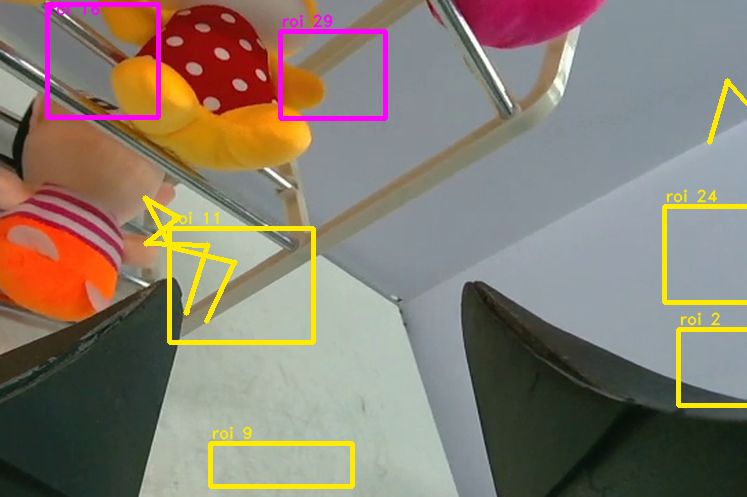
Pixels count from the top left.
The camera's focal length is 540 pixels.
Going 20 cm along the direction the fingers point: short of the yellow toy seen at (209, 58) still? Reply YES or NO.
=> NO
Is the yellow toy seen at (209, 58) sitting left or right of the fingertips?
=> left
